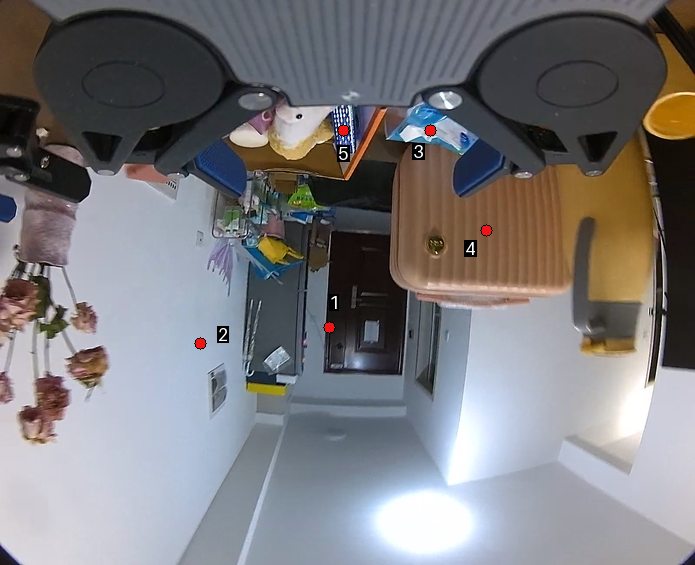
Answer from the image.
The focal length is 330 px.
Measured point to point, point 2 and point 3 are 6.3 ft apart.
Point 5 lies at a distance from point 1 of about 14.5 ft.
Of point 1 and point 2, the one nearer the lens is point 2.
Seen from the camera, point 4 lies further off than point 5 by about 0.3 ft.
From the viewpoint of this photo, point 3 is 1.1 ft away.
